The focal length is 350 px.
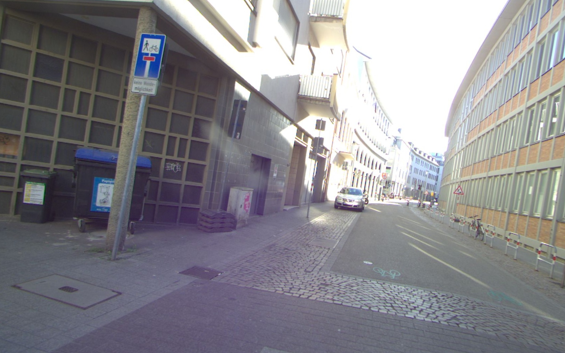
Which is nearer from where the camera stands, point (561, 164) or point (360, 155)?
point (561, 164)

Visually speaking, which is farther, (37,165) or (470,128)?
(470,128)

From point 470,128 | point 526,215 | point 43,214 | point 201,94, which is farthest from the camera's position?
point 470,128

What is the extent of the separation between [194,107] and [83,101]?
218cm

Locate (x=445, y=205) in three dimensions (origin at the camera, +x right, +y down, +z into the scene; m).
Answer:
(19.80, 3.39, 41.26)

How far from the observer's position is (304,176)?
17.6 metres

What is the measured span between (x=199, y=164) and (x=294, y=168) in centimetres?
956

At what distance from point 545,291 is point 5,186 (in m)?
11.0

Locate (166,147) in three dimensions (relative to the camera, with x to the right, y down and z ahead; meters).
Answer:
(-2.58, -0.61, 7.88)

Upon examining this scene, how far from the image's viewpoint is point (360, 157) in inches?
1932

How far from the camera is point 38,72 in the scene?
6775mm

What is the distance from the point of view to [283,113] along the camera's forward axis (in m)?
12.3

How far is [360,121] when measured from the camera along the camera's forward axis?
43.9m

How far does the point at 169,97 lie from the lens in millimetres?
7891

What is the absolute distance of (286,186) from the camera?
1452 cm

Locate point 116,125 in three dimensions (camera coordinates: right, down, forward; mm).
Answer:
(-3407, -1020, 7395)

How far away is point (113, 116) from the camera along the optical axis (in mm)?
7417

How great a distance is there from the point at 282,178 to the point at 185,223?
19.7ft

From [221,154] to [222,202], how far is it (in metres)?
1.13

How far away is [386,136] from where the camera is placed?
229 ft

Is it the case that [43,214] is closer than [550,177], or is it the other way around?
[43,214]

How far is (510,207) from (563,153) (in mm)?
5055

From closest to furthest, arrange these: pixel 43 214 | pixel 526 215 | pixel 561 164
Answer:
pixel 43 214
pixel 561 164
pixel 526 215
